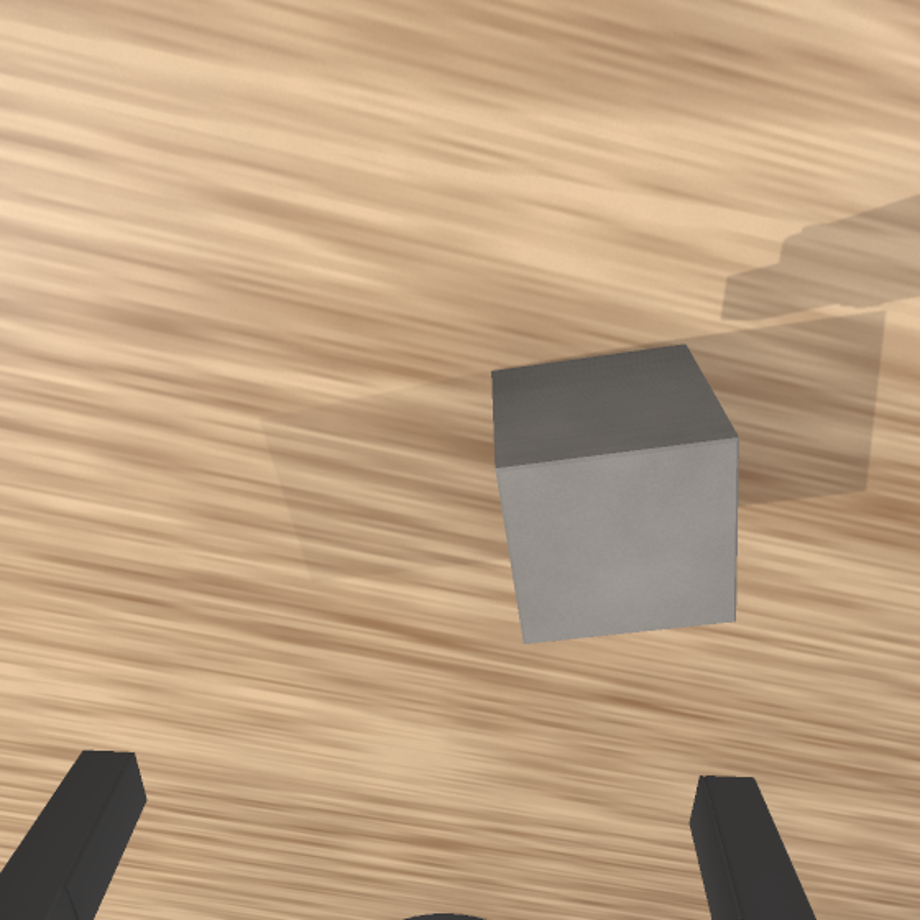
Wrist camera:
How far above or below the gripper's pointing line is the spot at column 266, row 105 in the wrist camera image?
3.5 in up in the wrist view.
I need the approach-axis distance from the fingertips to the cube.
Roughly 3.6 in.
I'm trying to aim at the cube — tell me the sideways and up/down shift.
Translate 1.7 in to the right and 0.0 in up.
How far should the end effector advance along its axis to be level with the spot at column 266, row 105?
Around 5.8 in to go.
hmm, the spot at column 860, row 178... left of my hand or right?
Right, I think.
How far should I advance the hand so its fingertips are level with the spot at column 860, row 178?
Approximately 6.0 in.
